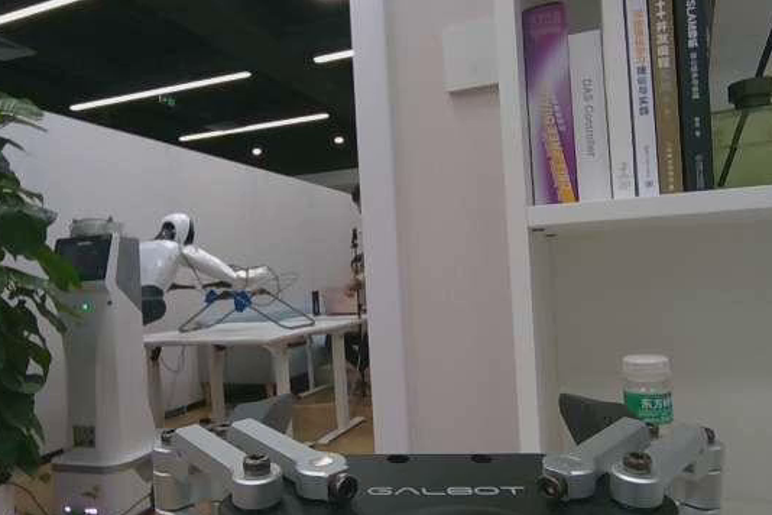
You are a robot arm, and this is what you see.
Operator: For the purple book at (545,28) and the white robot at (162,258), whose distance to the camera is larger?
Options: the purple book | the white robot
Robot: the white robot
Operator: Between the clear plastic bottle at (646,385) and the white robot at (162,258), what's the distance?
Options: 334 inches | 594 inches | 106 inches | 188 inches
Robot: 106 inches
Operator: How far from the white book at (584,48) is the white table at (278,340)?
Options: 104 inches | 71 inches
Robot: 104 inches
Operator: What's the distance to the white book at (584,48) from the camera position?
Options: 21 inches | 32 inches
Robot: 21 inches
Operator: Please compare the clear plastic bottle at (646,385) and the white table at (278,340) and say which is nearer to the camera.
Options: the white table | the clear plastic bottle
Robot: the clear plastic bottle
